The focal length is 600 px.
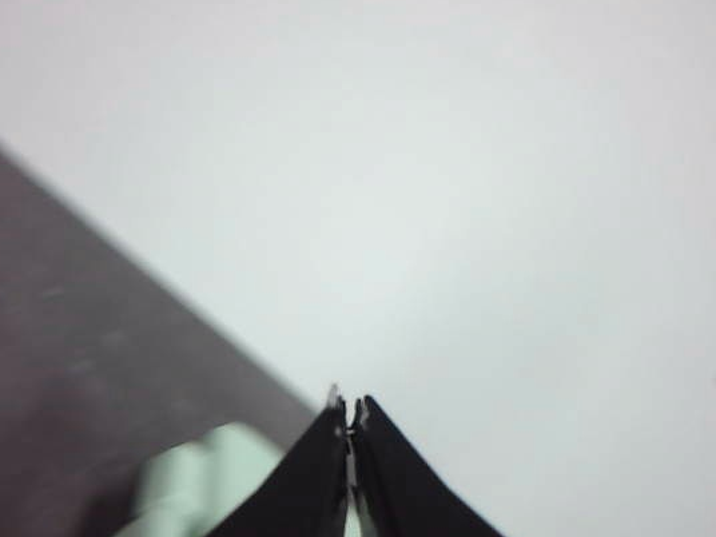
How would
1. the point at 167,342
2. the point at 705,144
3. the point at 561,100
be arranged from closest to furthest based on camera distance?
the point at 167,342 → the point at 561,100 → the point at 705,144

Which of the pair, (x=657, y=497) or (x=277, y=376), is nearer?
(x=277, y=376)

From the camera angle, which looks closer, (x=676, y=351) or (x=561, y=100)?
(x=561, y=100)

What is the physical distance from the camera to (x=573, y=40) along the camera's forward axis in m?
0.729

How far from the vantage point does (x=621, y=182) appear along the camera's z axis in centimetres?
80.9

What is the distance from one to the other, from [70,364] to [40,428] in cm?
7.9

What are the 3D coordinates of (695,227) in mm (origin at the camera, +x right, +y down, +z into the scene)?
(473, -57, 861)

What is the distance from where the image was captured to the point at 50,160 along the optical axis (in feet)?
2.128

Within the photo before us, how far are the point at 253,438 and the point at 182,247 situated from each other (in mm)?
387

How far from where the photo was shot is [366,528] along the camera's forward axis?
101 mm

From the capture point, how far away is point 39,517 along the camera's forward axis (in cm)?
32.3

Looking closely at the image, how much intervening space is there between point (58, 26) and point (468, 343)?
621 millimetres

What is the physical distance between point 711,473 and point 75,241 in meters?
1.065

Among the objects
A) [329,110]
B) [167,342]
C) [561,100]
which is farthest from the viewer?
[561,100]

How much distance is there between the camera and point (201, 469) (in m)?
0.324

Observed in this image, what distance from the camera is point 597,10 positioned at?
0.722 metres

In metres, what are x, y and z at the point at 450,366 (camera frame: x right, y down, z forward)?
(0.131, 0.139, 0.859)

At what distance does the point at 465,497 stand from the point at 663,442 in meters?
0.342

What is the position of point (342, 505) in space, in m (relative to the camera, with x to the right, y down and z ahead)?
(-0.003, 0.041, 0.105)

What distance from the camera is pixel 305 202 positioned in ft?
2.380

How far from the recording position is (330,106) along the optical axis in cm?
69.5

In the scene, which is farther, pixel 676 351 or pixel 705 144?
pixel 676 351

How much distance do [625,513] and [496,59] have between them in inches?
31.40
